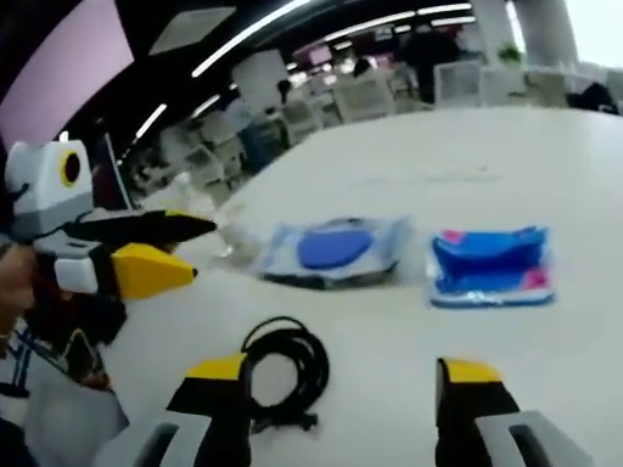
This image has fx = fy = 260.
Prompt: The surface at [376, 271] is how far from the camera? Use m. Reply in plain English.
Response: Looks like 0.269 m.

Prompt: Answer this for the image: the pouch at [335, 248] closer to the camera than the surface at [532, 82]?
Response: yes

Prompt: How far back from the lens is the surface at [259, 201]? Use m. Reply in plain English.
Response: Depth: 0.658 m.

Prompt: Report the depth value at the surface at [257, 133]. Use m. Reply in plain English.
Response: Approximately 3.311 m.

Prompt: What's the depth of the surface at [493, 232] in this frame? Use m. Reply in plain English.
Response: Roughly 0.255 m from the viewpoint.

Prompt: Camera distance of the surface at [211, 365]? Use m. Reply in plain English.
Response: Looks like 0.089 m.

